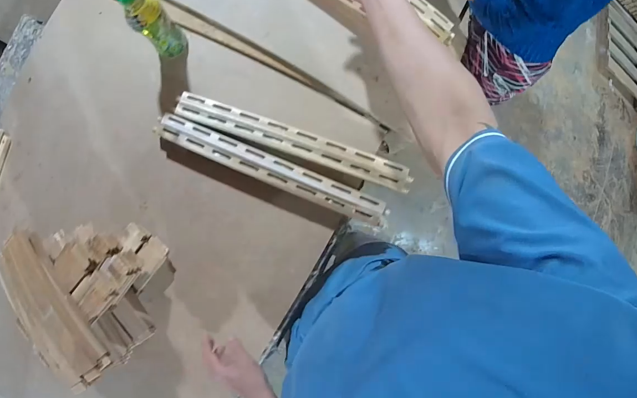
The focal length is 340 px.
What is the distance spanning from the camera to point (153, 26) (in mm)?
454

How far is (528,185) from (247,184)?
0.474m

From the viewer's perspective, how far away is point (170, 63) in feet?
1.908

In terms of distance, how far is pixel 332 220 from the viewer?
0.622 metres

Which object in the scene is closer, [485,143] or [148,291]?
[485,143]

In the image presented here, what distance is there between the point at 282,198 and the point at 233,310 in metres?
0.231

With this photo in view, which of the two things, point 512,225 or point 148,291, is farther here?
point 148,291

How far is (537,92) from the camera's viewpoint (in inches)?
60.68

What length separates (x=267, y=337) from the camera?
0.611 m

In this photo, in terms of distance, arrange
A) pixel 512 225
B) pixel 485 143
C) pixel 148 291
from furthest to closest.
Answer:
1. pixel 148 291
2. pixel 485 143
3. pixel 512 225

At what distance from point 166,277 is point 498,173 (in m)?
0.591

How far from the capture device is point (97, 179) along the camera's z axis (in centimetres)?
59.5

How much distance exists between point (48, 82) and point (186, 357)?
27.29 inches

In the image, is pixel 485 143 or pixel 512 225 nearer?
pixel 512 225

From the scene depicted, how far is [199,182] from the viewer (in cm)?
59.7

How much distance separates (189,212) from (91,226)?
0.674 ft

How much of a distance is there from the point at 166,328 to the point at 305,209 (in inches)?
14.63

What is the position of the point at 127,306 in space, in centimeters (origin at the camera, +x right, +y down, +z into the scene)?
(-33.0, 19.7, 51.0)

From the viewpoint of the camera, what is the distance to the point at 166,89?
23.38 inches

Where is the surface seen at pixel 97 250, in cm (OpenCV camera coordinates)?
(-35.4, 9.2, 46.2)

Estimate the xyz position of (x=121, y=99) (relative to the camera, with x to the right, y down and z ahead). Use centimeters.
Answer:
(-40.1, -19.7, 58.9)

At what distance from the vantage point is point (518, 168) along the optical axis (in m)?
0.232

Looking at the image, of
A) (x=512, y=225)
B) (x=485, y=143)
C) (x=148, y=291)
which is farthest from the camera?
(x=148, y=291)
